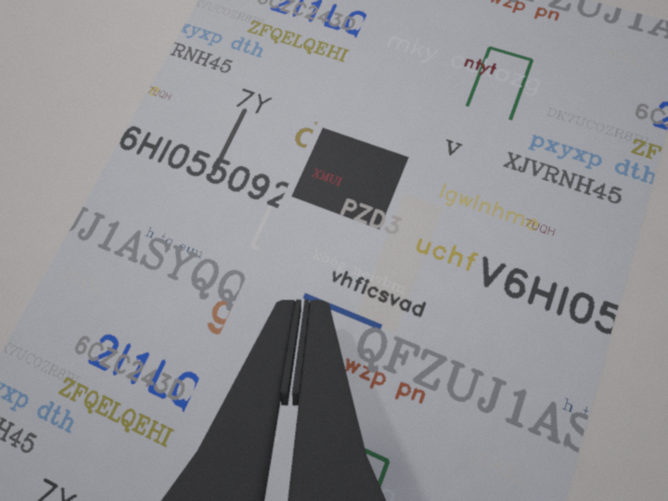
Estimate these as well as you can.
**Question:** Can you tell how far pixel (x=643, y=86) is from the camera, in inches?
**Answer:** 6.6

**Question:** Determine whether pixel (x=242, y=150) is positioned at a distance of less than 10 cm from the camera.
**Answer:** No.

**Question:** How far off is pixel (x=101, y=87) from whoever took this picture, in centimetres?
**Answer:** 18.7

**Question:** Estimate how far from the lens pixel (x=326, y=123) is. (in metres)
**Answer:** 0.174

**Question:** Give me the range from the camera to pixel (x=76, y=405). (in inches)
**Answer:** 6.1

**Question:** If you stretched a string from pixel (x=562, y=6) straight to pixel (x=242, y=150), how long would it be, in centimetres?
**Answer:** 15.3

